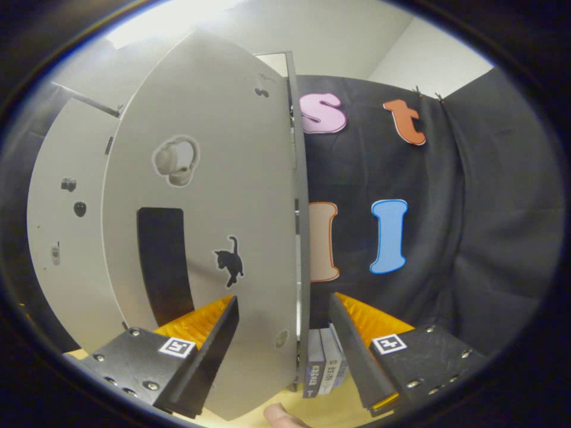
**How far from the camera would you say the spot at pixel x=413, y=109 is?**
Roughly 24 in.

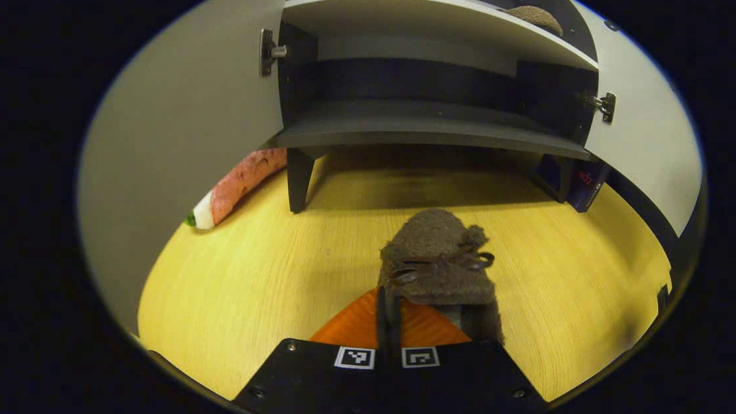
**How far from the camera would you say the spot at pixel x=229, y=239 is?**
Roughly 9 in.

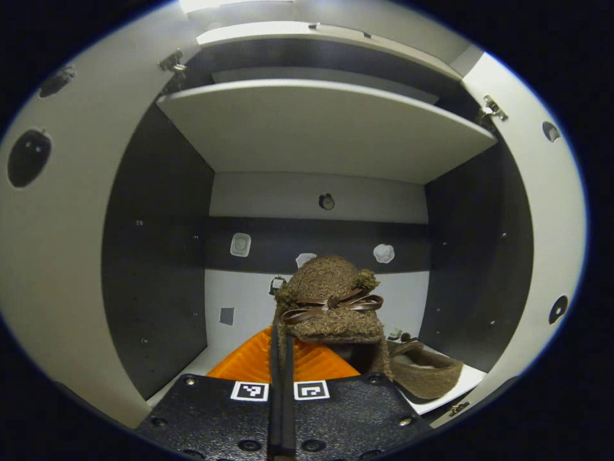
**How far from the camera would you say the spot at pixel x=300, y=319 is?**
Roughly 5 in.

